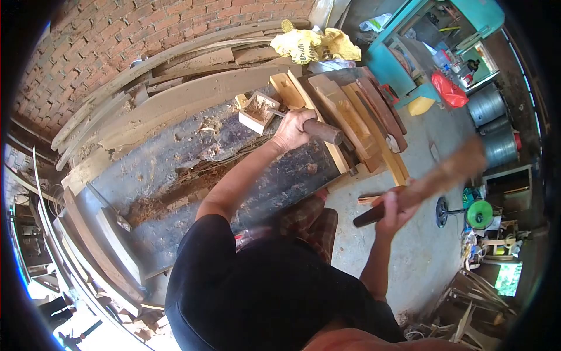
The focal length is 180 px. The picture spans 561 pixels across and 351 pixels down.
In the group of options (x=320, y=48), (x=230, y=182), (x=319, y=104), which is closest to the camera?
(x=230, y=182)

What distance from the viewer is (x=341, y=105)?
1.926ft

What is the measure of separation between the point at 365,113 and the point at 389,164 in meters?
0.22

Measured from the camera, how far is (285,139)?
397 millimetres

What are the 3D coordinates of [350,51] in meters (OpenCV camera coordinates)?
(0.570, -1.020, 1.126)

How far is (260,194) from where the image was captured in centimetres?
51.3

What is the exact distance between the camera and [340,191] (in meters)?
1.27

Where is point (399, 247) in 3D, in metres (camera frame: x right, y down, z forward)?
(1.140, 0.678, 1.352)

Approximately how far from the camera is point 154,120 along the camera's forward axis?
710 mm

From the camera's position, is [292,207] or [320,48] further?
[320,48]

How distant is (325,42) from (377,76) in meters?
0.60

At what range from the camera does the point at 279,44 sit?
3.420 feet

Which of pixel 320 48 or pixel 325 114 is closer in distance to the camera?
pixel 325 114

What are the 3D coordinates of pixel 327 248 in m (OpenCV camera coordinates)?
(0.175, 0.267, 0.614)

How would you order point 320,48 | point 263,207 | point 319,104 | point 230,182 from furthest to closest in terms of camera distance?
point 320,48, point 319,104, point 263,207, point 230,182

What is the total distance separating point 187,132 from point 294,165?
350mm

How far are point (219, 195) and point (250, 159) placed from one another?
0.326ft

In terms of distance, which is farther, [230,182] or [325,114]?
[325,114]

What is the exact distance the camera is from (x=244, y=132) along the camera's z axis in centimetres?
53.2

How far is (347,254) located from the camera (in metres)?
1.24

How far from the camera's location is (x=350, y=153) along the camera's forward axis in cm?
58.0

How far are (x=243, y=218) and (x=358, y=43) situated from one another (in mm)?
2203

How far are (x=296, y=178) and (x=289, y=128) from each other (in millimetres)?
193
